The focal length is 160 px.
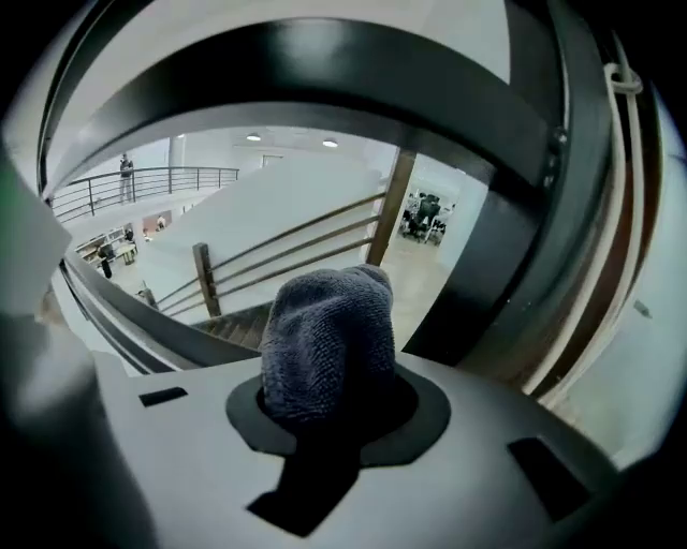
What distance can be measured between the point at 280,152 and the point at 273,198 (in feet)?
20.182

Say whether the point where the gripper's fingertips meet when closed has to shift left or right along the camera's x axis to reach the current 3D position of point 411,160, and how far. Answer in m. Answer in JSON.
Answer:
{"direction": "right", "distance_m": 0.540}

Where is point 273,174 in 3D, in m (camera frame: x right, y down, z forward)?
(-0.628, -0.872, 1.260)

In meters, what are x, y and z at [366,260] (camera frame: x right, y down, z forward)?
(0.215, -0.107, 1.492)

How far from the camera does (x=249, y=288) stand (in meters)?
1.783

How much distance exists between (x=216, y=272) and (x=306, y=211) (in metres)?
1.415

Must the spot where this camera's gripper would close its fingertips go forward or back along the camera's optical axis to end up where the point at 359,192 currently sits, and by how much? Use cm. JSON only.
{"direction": "forward", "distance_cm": 119.9}

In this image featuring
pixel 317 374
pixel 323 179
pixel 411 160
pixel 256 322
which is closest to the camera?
pixel 317 374

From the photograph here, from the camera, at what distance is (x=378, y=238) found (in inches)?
54.22

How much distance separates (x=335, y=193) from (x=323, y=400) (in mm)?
1458

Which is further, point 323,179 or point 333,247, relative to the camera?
point 333,247

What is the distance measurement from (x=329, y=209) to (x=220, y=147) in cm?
691.7

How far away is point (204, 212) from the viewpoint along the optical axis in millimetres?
1418

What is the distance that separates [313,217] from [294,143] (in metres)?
5.526

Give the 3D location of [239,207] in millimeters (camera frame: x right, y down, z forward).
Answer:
(-1029, -638, 1395)

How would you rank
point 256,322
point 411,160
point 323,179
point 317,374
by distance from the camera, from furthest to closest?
point 256,322
point 323,179
point 411,160
point 317,374

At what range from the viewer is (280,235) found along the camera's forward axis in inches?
57.95

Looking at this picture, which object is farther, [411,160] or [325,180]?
[325,180]

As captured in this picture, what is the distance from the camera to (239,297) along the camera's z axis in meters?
1.854

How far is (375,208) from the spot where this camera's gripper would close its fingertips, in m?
1.426

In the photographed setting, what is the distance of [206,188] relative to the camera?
4.621 meters

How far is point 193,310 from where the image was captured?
200.4 centimetres

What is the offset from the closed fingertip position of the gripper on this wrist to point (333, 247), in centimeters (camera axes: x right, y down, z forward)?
(-8.9, -28.4, 141.6)

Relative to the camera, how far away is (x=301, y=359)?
65 mm

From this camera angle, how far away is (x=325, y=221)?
4.667 feet

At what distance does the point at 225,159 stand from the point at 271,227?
267.30 inches

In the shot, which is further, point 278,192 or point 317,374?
point 278,192
